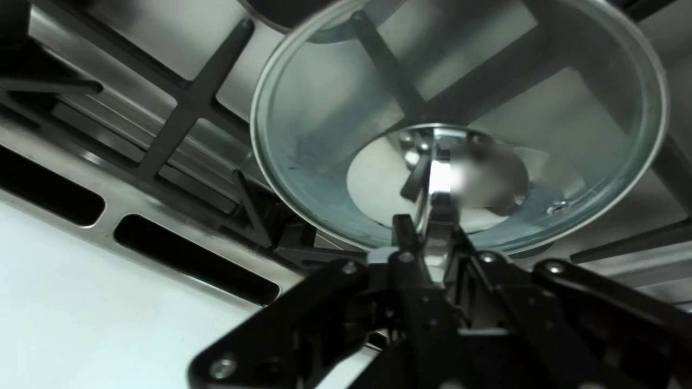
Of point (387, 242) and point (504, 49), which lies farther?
point (387, 242)

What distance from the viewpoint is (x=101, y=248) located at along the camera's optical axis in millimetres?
315

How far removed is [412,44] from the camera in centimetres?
15.3

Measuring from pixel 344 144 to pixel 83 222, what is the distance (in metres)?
0.218

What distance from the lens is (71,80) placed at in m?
0.220

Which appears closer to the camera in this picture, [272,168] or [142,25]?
[272,168]

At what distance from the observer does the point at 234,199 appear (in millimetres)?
317

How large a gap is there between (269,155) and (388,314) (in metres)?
0.099

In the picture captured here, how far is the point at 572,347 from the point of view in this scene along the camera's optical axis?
0.079 metres

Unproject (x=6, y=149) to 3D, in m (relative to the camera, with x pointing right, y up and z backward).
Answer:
(-0.228, 0.031, -0.264)

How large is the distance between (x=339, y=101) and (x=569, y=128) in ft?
0.321

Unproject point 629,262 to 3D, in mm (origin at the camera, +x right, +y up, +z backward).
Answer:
(234, -56, -331)

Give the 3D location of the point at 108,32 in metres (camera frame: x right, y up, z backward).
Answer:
(-0.114, 0.078, -0.188)

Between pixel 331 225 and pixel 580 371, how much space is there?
0.147 m

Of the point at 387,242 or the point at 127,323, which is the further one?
the point at 127,323

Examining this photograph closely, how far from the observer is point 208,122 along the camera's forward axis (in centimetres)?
28.3

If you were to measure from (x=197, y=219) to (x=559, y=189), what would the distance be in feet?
0.803

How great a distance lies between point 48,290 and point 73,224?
0.220ft

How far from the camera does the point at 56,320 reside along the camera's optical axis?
308mm

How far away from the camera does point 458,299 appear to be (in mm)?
134

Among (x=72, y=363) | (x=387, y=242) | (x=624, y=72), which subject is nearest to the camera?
(x=624, y=72)

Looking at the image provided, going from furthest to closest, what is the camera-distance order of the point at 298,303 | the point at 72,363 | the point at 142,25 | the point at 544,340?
1. the point at 72,363
2. the point at 142,25
3. the point at 298,303
4. the point at 544,340

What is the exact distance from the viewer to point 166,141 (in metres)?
0.243
